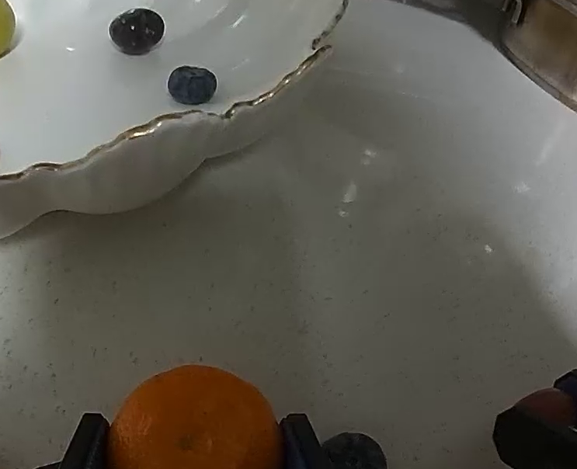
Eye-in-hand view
Farther one, the spot at (234, 401) or the spot at (251, 95)?
The spot at (251, 95) is further away.
What distance is the spot at (193, 300) from the camera at (cm)?
The spot at (193, 300) sits about 16 centimeters away.
distance from the spot at (193, 300) to the spot at (251, 95) (cm)?
Close to 10 centimeters.
please estimate depth for the spot at (165, 6)
Use cm.
About 26 centimeters.
Tell me the distance from the viewpoint to the spot at (363, 447). Use cm.
Close to 13 centimeters.
distance camera the spot at (385, 332)
Use cm.
Somewhere near 17 centimeters.
What distance is the spot at (192, 186) from the camera at (cm)?
Depth: 20 centimeters.
